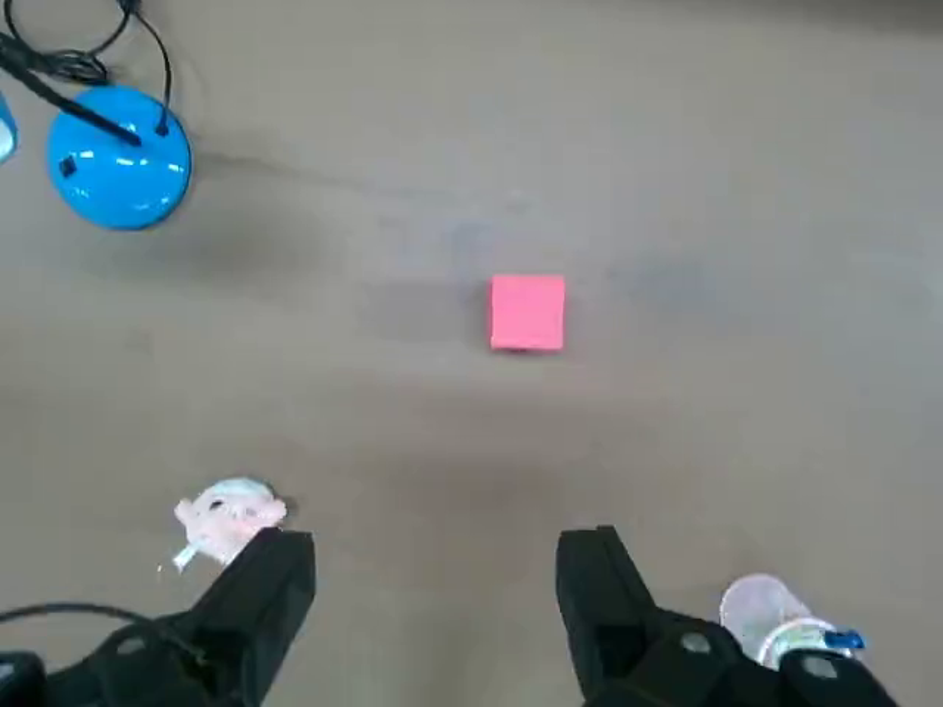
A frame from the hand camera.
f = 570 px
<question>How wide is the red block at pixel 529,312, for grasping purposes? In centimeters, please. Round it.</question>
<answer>Around 6 centimeters.</answer>
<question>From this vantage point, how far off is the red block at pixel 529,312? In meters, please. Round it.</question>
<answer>Around 0.48 meters.</answer>
